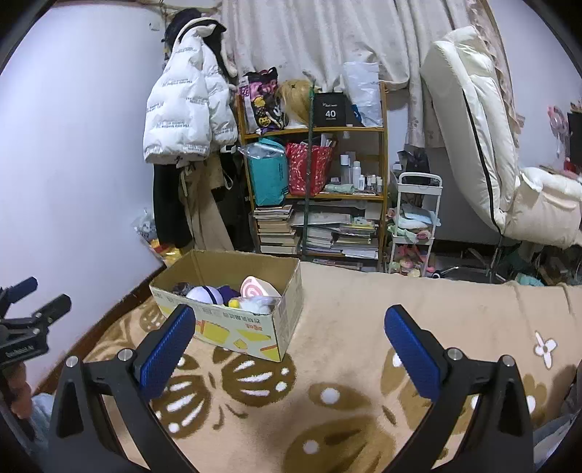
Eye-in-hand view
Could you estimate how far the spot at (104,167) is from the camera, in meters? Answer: Depth: 0.820 meters.
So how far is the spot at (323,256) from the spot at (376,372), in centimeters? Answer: Approximately 95.5 centimeters.
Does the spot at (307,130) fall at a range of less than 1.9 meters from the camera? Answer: yes
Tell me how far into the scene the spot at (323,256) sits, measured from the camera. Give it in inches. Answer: Maybe 48.4 inches.
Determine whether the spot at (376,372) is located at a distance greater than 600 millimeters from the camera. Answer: no
